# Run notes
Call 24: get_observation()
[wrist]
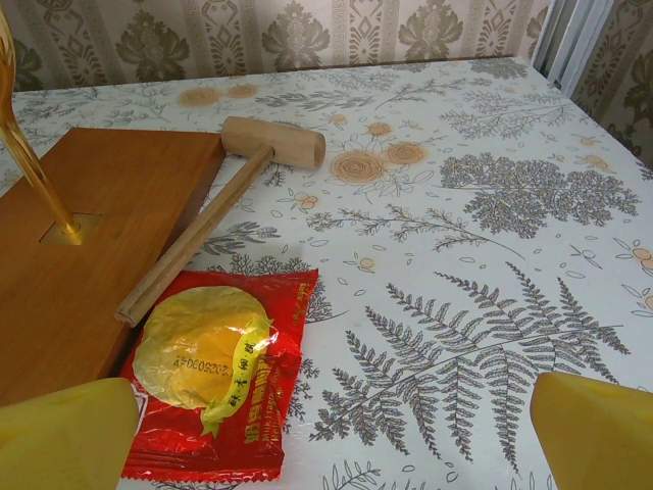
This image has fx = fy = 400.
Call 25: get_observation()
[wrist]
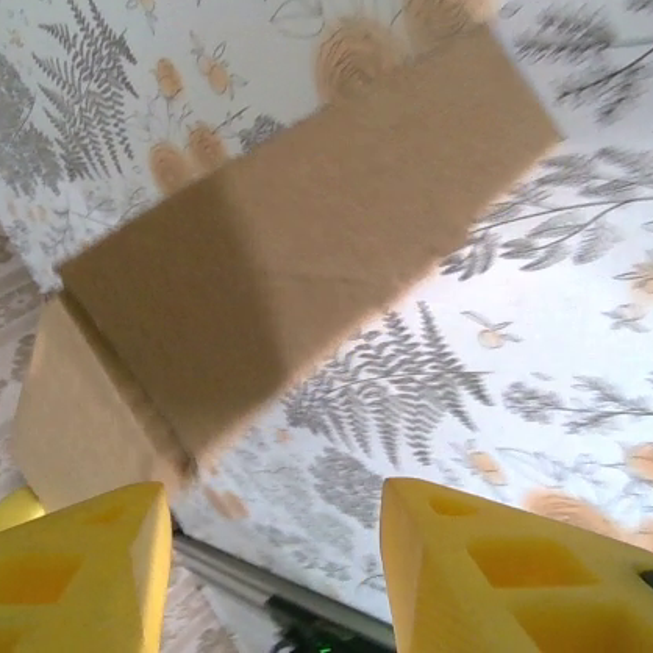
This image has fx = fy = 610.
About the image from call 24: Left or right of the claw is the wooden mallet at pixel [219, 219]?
Looks like left.
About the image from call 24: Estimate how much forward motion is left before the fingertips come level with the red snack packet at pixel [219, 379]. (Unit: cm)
That'd be 6.1 cm.
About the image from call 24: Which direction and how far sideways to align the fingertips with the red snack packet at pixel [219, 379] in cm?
Just about 4.8 cm to the left.
